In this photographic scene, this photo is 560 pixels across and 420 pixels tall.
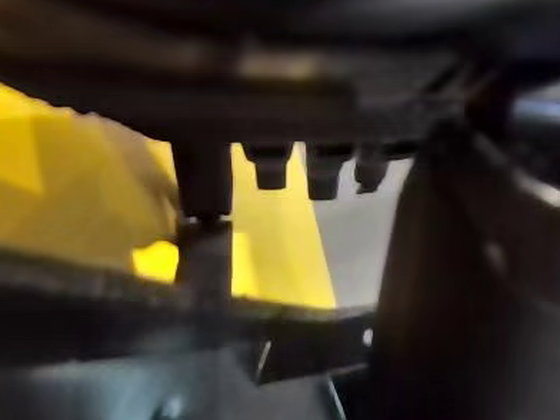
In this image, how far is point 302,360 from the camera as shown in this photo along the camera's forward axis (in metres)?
0.106

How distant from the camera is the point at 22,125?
0.277ft

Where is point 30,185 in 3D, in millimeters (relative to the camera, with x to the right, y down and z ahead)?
(-48, -5, 85)

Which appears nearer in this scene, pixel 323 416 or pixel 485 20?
pixel 485 20

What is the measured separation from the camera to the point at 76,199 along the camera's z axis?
0.363ft

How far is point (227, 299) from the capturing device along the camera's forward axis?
89mm

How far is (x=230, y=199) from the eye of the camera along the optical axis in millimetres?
119

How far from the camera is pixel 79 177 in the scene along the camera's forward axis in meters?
0.113

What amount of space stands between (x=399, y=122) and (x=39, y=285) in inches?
2.04

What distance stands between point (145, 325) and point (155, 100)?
3.4cm

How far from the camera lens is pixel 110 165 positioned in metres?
0.122

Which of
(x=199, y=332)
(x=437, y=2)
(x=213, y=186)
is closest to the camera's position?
(x=437, y=2)

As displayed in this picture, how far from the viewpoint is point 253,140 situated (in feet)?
0.241

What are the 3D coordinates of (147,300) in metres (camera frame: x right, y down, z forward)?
(-0.021, 0.014, 0.068)

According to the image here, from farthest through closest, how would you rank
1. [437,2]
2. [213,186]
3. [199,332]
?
[213,186], [199,332], [437,2]

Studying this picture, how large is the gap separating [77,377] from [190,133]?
0.039 m

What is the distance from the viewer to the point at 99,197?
0.115m

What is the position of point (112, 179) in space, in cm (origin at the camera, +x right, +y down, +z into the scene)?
(-4.6, -0.8, 12.0)

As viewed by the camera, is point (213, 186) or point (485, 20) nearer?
point (485, 20)

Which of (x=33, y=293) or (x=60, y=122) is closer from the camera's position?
(x=33, y=293)

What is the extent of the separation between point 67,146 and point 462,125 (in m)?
0.093

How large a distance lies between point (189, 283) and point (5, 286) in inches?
2.04

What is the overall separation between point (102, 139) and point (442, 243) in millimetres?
105
